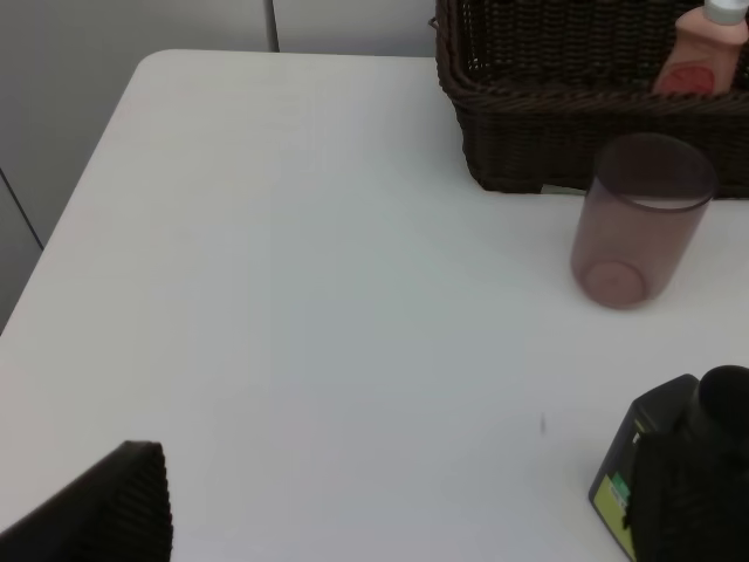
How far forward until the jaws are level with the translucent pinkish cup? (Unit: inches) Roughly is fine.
about 12 in
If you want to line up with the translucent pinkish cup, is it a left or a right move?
right
